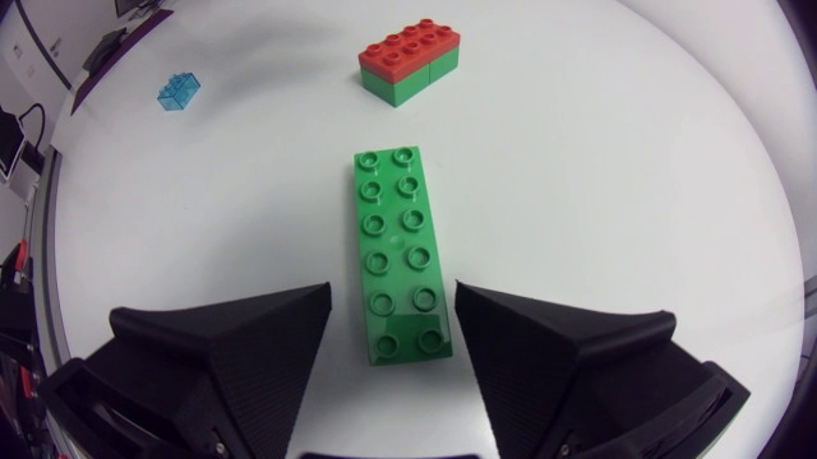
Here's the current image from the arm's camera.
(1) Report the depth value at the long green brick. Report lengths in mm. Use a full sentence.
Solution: Seen from the camera, the long green brick lies at a depth of 117 mm.
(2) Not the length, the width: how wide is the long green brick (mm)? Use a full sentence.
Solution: The breadth of the long green brick is about 30 mm.
